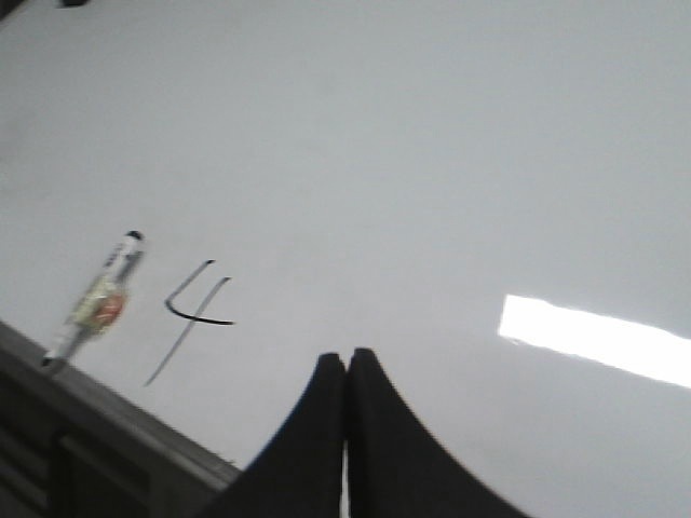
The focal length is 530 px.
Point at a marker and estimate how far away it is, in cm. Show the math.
Pixel: (97, 310)
Endpoints: (62, 360), (143, 242)
Span in the image = √((143 - 62)² + (360 - 242)²) = 143 px
Actual span ≈ 12.2 cm
Depth = focal length × actual span / span in the image = 530 × 12.2 / 143 = 45.2 cm
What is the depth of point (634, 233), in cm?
37.4
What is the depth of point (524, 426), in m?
0.326
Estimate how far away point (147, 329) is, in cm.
44.4
